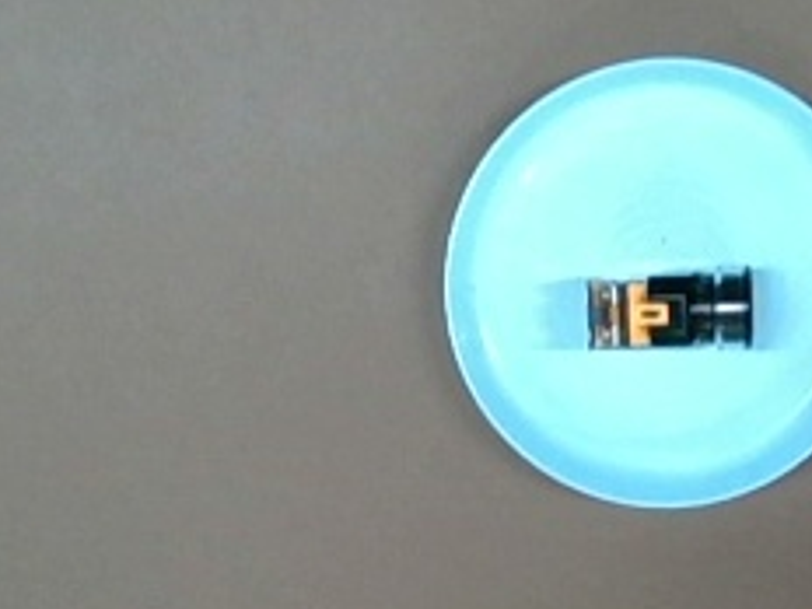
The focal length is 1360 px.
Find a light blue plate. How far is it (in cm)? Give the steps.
Location: (663, 166)
Edges: (668, 61), (668, 505)
Size in the image = 505 − 61 = 444 px
Actual size ≈ 18.5 cm
Depth = focal length × actual size ÷ size in the image = 1360 × 18.5 ÷ 444 = 56.7 cm
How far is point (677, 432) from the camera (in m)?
0.590
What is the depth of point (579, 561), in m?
0.609
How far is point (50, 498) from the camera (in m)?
0.602
